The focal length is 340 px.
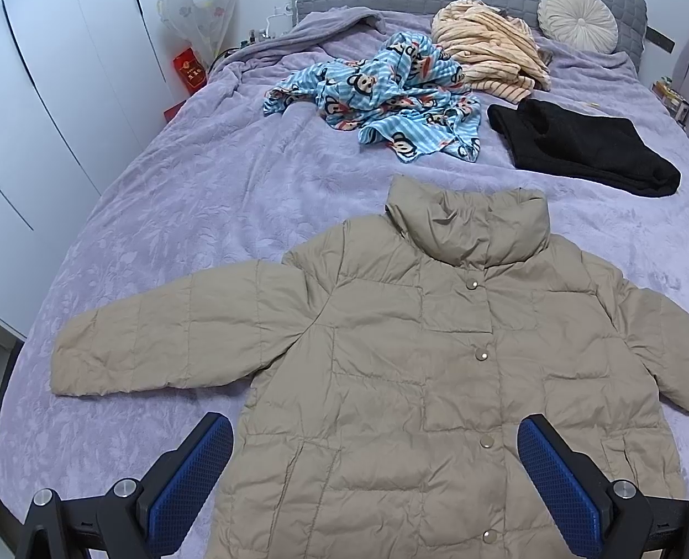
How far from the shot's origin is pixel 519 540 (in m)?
0.233

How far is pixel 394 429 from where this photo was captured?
12.78 inches

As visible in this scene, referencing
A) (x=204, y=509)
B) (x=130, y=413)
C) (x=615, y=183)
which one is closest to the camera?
(x=204, y=509)

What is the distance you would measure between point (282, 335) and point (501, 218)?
0.334 metres

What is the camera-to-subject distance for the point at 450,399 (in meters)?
0.341

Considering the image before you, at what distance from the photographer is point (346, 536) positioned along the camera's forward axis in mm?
256

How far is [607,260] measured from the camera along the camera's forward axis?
17.51 inches

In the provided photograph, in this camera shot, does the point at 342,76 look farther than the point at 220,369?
Yes

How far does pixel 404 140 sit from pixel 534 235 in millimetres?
322

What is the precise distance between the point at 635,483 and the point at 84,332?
82.0cm

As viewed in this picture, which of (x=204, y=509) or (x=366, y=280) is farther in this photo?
(x=366, y=280)

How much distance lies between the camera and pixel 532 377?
1.129 ft

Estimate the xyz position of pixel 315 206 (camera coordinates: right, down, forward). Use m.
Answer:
(-0.049, -0.123, 0.561)

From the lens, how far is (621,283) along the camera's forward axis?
0.384 meters

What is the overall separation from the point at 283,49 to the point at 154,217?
0.809 meters

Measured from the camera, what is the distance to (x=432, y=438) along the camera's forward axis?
1.031ft

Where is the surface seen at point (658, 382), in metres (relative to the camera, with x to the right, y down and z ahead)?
(0.423, 0.125, 0.297)

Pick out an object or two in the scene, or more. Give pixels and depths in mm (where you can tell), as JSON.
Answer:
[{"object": "fan", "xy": [199, 1]}, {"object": "purple bedspread", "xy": [204, 206], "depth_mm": 567}, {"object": "beige quilted jacket", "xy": [425, 381], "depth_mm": 358}, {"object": "folded black garment", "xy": [579, 145], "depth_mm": 559}, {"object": "round cushion", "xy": [576, 21]}, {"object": "blue monkey-print garment", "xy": [392, 94], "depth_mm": 633}]
